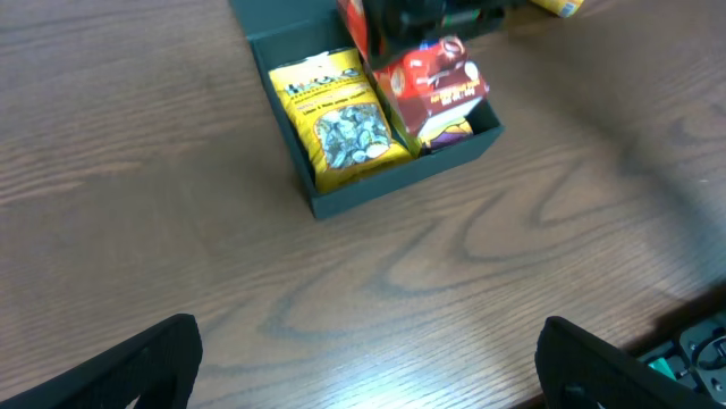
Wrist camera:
horizontal and vertical fingertip correction for the yellow round packet at pixel 326,94 (inches; use signs: + is left and up): (+1.7, +0.1)
the dark teal-black square cardboard container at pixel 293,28 lateral offset from jaws (inches; use signs: + is left): +3.0
the dark teal-black square cardboard container forward separation from fingertips along the gripper's pointing direction (inches): 13.6
